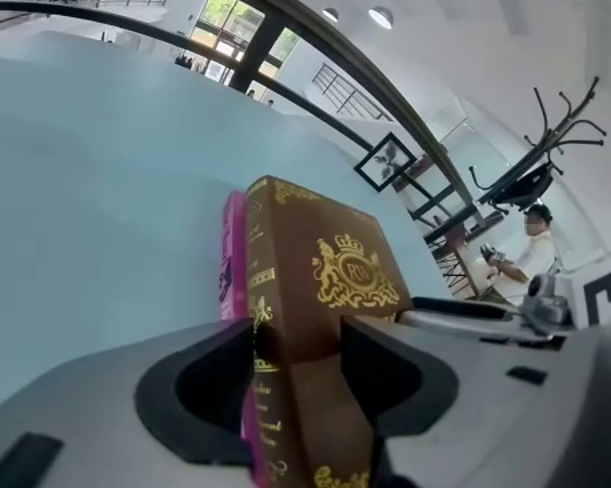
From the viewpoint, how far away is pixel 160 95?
0.225 meters

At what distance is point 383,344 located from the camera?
0.259ft

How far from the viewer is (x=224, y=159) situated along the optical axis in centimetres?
25.0

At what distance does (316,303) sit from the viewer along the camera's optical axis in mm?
129

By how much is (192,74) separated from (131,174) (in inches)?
14.21

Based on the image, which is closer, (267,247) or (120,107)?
(267,247)

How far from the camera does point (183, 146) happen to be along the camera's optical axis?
0.213 metres

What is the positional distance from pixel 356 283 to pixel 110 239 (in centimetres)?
19.9

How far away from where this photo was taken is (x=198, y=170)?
21.1cm

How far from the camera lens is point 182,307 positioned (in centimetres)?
13.9

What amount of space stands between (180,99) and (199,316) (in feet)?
1.131

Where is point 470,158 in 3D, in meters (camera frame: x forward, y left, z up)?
(3.455, -3.632, 1.750)

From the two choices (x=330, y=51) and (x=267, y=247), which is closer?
(x=267, y=247)

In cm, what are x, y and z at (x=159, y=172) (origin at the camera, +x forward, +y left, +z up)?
(17.5, 15.7, 7.3)

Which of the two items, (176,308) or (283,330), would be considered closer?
(283,330)

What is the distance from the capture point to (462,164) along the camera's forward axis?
3594 mm

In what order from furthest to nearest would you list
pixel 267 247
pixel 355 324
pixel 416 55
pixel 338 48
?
pixel 416 55, pixel 338 48, pixel 267 247, pixel 355 324

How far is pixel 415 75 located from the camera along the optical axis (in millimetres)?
2933

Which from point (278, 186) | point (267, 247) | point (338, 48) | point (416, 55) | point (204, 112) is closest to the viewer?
point (267, 247)

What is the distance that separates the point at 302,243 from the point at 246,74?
584mm

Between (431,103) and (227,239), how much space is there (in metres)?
4.545

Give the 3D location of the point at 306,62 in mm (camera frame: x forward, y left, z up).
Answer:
(4803, -95, 5693)

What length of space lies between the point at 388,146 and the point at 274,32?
0.446m
